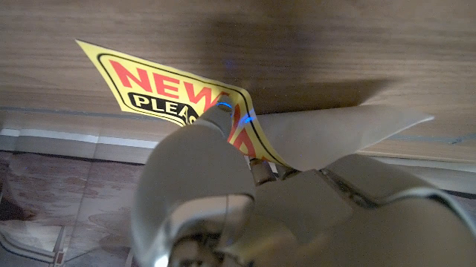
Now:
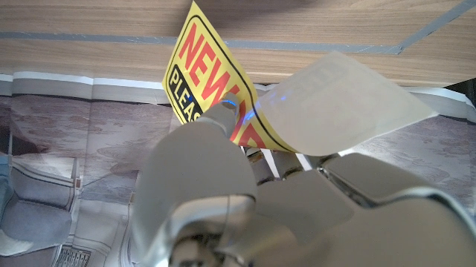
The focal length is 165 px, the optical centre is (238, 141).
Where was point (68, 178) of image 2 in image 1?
[50, 251]
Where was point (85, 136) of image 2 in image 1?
[79, 200]
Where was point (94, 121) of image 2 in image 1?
[91, 183]
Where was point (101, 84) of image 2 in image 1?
[105, 144]
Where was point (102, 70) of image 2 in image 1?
[107, 133]
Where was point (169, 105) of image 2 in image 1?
hidden
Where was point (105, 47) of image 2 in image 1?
[110, 120]
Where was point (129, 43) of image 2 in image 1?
[134, 119]
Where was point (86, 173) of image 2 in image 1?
[71, 245]
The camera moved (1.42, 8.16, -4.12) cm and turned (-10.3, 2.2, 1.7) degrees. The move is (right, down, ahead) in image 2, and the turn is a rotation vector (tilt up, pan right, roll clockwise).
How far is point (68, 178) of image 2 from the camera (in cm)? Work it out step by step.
Same point in image 1: (50, 251)
Lens distortion: small, but non-square pixels can throw off triangulation
Estimated depth ≈ 42.5 cm
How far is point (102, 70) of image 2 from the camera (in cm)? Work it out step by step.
Same point in image 1: (107, 133)
Lens distortion: small, but non-square pixels can throw off triangulation
Estimated depth ≈ 39.2 cm
